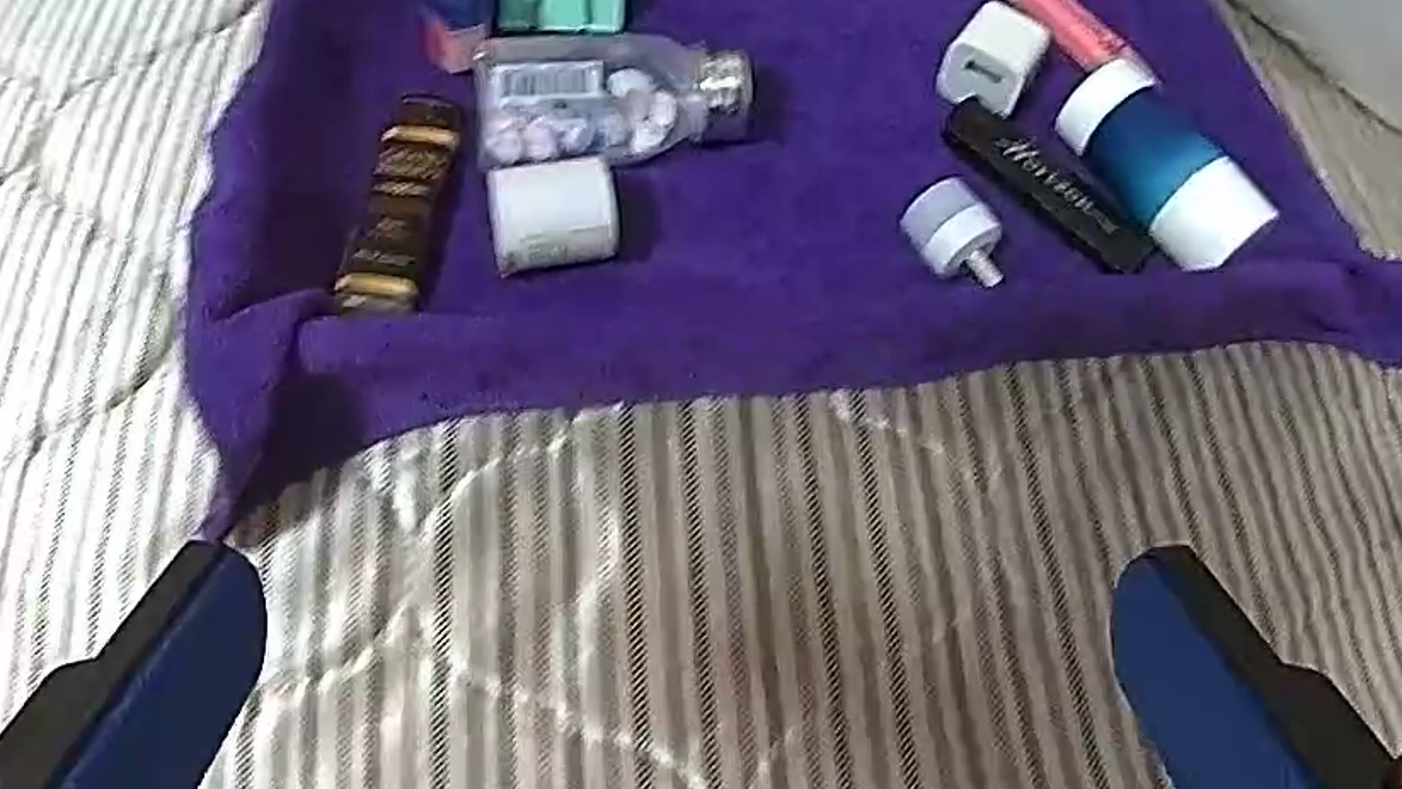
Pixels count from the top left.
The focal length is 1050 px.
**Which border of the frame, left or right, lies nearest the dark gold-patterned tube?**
left

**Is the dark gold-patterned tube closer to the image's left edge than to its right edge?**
yes

